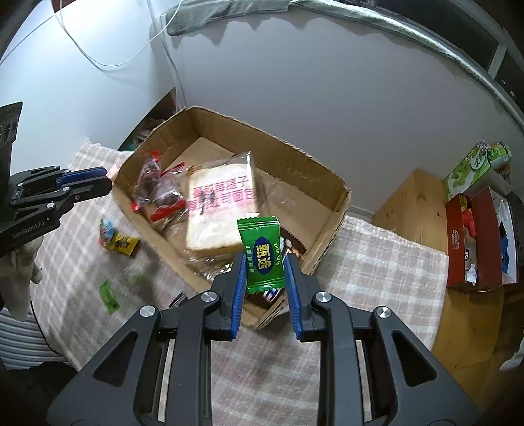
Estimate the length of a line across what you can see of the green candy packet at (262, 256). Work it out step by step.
Actual span ~ 4.6 cm
Opposite edges: (257, 217), (267, 290)
Apparent span = sqrt((267 - 257)**2 + (290 - 217)**2) = 74 px
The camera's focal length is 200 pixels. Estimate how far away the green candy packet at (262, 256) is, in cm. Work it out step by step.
Depth = focal length * actual span / apparent span = 200 * 4.6 / 74 = 12.4 cm
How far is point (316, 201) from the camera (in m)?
0.244
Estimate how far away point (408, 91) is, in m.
0.365
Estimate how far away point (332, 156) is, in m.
0.705
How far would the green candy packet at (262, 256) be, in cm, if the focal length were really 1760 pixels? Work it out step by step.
Depth = focal length * actual span / apparent span = 1760 * 4.6 / 74 = 109.4 cm
